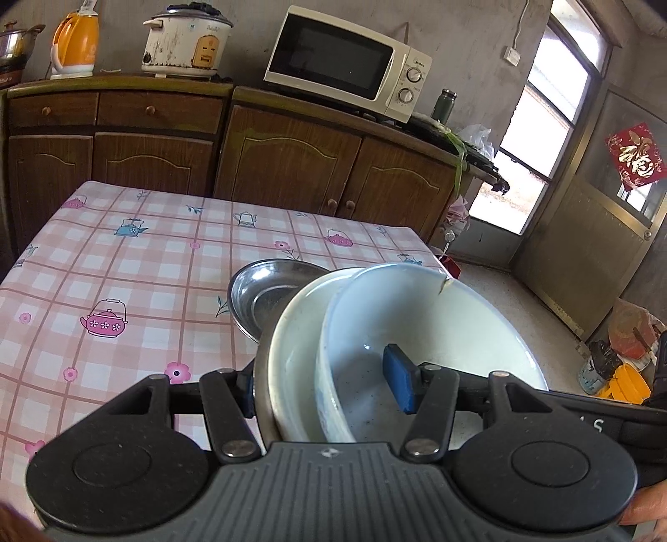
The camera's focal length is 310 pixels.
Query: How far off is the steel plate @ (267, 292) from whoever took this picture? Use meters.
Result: It's roughly 0.404 m from the lens.
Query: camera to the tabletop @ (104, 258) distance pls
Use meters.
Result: 0.343 m.
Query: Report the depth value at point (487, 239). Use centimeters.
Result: 178.4 cm from the camera.
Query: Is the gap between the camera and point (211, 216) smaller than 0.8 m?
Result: Yes
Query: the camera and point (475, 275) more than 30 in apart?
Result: Yes
